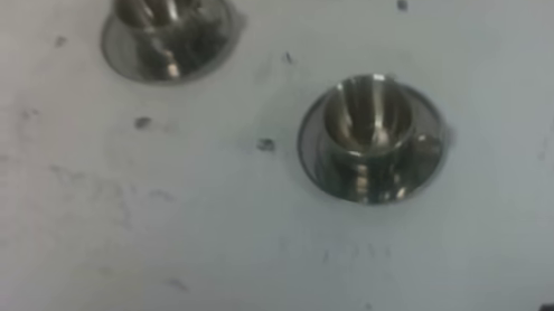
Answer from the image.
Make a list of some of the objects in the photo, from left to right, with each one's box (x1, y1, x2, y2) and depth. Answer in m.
1. metal saucer: [298, 85, 445, 205]; 0.425 m
2. metal cup: [323, 74, 415, 175]; 0.430 m

